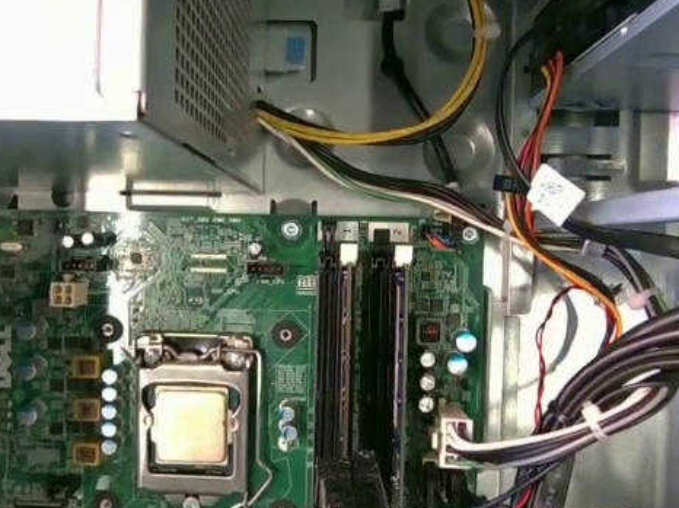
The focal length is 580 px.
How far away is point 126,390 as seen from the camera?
236 millimetres

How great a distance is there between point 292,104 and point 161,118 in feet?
0.480

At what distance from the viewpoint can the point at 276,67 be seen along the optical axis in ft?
0.809

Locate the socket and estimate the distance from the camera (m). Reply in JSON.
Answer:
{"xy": [194, 419], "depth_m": 0.232}

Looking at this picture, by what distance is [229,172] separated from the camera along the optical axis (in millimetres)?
178

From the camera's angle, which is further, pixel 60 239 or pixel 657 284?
pixel 657 284

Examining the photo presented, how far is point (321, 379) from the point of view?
0.764 feet

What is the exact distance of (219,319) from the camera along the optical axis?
0.238 metres

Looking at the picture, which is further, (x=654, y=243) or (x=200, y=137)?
(x=654, y=243)

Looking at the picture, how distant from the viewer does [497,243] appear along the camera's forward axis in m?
0.244

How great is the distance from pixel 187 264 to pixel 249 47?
90mm

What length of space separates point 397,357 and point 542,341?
0.229ft

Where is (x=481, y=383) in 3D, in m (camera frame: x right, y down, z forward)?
(0.059, 0.054, 0.242)

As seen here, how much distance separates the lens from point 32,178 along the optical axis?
198mm

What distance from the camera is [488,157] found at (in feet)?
0.809

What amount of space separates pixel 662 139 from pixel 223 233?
186 mm

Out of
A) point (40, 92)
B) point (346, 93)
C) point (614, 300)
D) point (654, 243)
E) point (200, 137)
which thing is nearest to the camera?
point (40, 92)

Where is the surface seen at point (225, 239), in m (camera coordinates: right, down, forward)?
(-0.047, -0.006, 0.238)
